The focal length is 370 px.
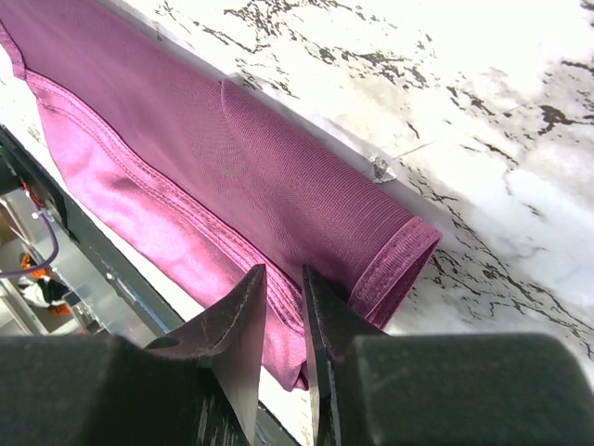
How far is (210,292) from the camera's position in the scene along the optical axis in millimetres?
218

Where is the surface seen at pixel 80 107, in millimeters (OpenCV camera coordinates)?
(-123, -66, 203)

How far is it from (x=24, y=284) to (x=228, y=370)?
2.363 meters

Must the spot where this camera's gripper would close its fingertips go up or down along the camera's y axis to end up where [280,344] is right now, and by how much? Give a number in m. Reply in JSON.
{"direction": "down", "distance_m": 0.039}

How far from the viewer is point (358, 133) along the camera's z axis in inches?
4.03

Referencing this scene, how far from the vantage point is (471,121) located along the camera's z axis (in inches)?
3.18

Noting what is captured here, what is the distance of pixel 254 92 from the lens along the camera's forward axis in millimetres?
120

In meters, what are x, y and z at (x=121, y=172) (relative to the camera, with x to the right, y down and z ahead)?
(-0.105, -0.031, 0.214)

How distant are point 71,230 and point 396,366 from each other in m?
0.520

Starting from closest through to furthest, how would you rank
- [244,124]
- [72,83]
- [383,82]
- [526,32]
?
[526,32] < [383,82] < [244,124] < [72,83]

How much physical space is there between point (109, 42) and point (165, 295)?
0.233 m

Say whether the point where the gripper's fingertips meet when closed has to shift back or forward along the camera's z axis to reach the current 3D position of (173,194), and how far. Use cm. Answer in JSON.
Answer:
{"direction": "forward", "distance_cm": 3.5}

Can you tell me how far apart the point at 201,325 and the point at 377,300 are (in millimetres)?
52

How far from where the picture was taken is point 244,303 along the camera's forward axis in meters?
0.103

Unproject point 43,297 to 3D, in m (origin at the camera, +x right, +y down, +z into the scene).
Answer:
(-1.366, 0.388, 1.920)

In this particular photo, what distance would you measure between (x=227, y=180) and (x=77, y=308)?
86.4cm

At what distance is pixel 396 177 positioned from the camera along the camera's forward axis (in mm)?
102

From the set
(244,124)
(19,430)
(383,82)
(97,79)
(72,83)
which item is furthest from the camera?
(72,83)

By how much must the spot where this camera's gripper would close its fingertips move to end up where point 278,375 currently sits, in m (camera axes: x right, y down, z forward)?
(-0.005, 0.060, 0.043)

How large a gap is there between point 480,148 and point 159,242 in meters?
0.199

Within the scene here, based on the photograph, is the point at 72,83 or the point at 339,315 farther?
the point at 72,83

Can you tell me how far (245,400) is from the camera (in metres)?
0.101

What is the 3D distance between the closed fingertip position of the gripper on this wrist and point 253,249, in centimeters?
2.1

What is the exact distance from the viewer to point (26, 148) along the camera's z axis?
15.41 inches

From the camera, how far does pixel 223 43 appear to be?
11.8 centimetres

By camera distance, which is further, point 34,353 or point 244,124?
point 244,124

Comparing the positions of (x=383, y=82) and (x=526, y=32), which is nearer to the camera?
(x=526, y=32)
